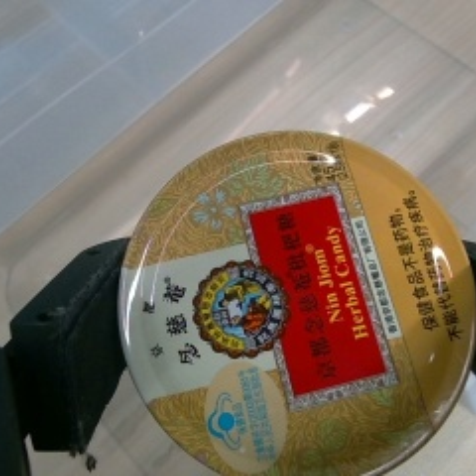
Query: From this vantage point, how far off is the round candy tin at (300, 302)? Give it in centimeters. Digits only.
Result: 8
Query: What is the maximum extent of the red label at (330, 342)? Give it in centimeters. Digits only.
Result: 3
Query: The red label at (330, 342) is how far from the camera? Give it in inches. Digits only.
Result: 3
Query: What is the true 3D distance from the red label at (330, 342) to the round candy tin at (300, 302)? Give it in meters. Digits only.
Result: 0.01
